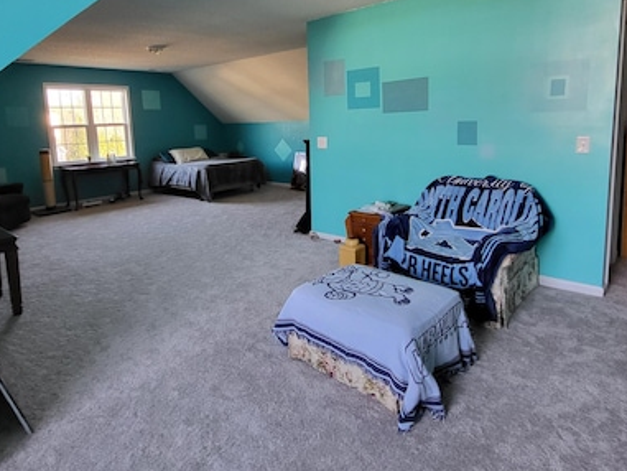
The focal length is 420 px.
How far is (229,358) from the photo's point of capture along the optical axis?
2357 mm

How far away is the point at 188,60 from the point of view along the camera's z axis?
6.14 metres

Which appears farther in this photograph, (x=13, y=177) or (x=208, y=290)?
(x=13, y=177)

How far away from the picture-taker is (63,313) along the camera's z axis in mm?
2898

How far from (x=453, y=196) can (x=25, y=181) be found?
6.18 m

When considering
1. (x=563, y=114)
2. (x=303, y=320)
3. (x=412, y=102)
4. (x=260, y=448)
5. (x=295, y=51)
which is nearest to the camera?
(x=260, y=448)

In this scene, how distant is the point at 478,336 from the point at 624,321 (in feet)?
3.04

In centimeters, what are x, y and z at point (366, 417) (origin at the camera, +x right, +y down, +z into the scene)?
(22, 75, 193)

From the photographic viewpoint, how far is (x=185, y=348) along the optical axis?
8.05 ft

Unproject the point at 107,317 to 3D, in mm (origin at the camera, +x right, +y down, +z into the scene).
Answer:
(-1387, 522, 2852)

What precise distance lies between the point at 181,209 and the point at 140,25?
9.20ft

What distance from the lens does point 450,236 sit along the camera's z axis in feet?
9.79

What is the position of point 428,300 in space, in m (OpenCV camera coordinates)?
(0.55, 0.29, 2.12)

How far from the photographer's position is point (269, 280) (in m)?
3.40

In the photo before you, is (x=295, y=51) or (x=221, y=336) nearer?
(x=221, y=336)

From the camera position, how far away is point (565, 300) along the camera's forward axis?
9.90ft

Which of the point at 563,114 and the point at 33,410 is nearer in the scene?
the point at 33,410

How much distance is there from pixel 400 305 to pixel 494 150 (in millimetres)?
1836

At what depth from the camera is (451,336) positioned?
7.04 ft

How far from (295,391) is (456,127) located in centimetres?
241

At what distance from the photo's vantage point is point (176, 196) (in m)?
7.25

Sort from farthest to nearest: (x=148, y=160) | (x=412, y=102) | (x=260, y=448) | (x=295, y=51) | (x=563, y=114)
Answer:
(x=148, y=160) > (x=295, y=51) > (x=412, y=102) > (x=563, y=114) > (x=260, y=448)

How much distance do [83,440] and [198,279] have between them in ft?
5.73
